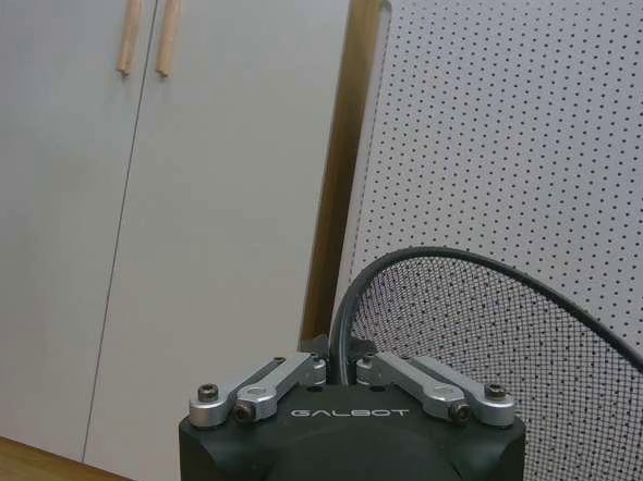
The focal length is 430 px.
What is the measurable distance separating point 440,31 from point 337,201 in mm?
321

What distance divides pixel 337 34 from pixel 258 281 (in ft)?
1.496

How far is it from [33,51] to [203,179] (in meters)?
0.503

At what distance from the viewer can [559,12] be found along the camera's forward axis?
650mm

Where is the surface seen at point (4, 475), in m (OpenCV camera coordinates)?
(-0.662, 0.492, 0.871)

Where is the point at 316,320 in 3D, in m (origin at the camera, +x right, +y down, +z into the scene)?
(-0.009, 0.143, 0.764)

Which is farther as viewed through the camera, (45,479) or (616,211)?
(45,479)

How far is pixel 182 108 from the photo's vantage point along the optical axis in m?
0.818

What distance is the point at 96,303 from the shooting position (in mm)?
830

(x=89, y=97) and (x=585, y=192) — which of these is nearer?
(x=585, y=192)

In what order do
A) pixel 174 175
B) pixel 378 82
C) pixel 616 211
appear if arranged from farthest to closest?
pixel 174 175
pixel 378 82
pixel 616 211

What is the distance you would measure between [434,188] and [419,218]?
51 millimetres

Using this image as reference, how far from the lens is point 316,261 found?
0.749m

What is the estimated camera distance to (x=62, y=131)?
2.875 feet

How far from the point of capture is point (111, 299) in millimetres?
823

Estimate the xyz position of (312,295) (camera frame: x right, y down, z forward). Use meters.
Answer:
(-0.016, 0.096, 0.750)

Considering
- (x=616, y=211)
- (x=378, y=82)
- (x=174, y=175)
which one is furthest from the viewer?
(x=174, y=175)

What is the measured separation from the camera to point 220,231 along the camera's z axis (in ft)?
2.560

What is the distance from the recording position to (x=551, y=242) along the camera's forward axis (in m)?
0.627

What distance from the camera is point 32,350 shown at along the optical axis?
859 mm

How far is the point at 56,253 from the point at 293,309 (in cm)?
51.7

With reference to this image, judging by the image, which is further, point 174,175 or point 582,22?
point 174,175

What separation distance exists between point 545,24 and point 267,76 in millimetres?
455
